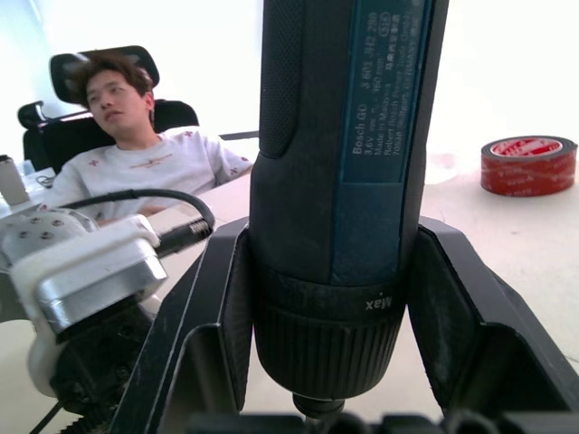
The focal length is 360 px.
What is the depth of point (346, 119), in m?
0.06
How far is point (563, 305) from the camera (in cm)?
28.7
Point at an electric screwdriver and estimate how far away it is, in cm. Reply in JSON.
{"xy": [350, 65], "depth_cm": 5.9}
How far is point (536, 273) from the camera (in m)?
0.33
